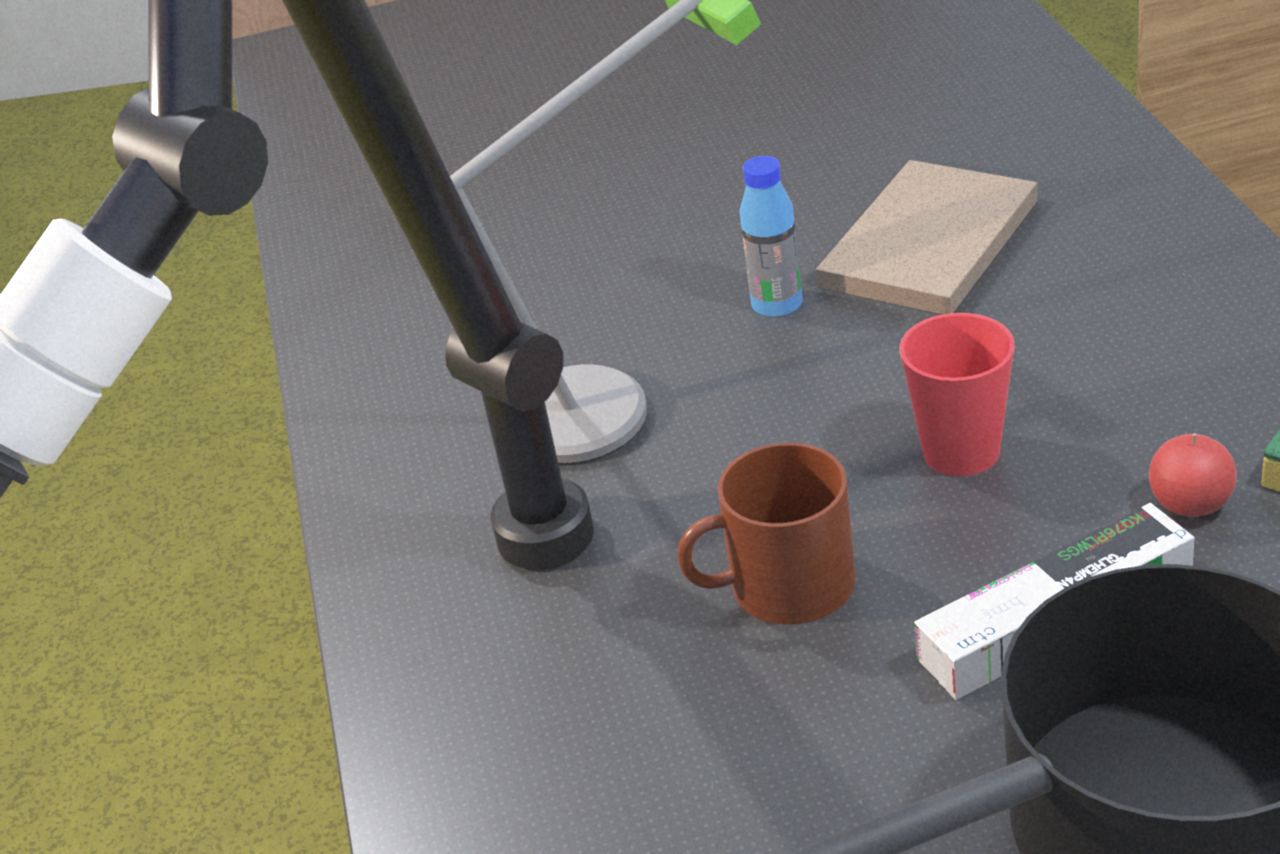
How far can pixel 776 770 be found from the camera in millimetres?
1202

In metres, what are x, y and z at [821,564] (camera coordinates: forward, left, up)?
(1.275, -0.125, -0.095)

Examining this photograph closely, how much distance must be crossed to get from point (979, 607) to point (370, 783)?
16.77 inches

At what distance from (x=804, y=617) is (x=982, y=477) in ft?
0.651

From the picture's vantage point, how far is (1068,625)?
1.149 metres

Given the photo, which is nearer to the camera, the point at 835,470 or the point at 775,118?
the point at 835,470

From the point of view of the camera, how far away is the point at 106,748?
234.7cm

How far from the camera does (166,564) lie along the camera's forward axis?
2.616 metres

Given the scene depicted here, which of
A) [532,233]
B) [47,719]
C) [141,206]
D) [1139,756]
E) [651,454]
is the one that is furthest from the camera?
[47,719]

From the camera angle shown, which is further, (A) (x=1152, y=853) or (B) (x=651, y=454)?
(B) (x=651, y=454)

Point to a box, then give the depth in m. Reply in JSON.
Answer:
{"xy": [928, 237], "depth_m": 1.626}

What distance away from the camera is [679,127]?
1.884 metres

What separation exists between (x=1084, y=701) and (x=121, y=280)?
65.5 cm

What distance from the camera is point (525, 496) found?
1358 mm

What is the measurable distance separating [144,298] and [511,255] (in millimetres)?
777

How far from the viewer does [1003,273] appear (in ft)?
5.257

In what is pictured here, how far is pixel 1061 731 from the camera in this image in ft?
3.899

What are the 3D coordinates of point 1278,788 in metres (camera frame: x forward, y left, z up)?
(1.129, -0.390, -0.221)
